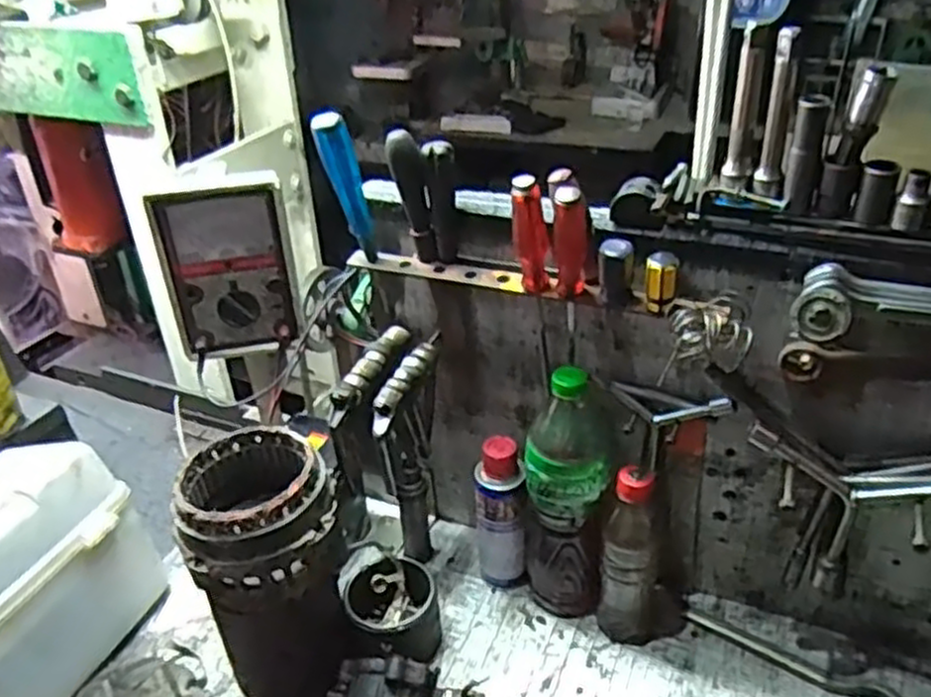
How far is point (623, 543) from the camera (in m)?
0.683
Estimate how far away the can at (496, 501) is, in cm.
78.0
